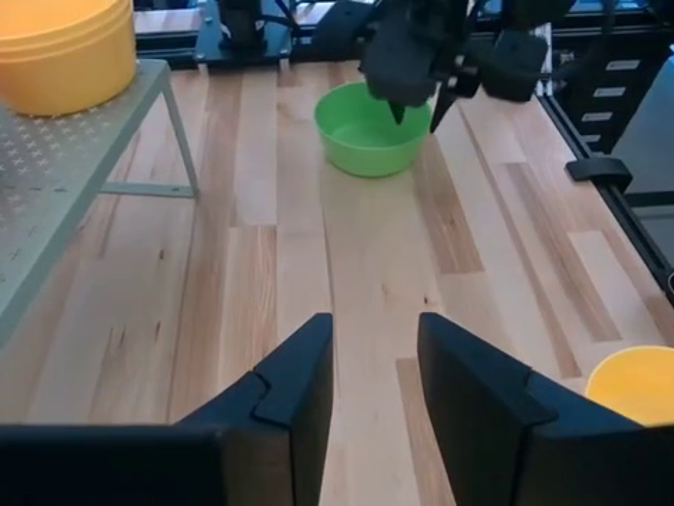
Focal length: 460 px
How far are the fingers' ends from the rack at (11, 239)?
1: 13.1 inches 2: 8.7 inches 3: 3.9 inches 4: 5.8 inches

2

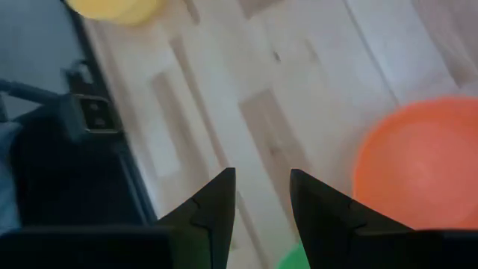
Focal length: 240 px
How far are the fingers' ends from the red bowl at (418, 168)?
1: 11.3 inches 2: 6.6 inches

2

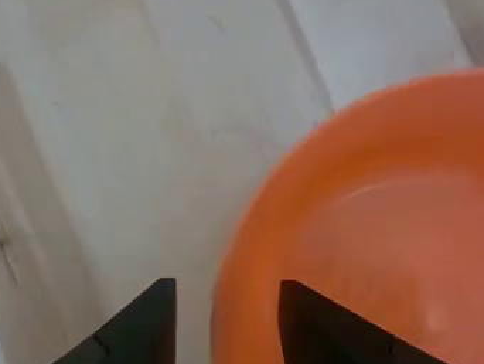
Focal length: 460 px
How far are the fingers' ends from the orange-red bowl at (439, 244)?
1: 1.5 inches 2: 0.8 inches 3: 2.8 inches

3

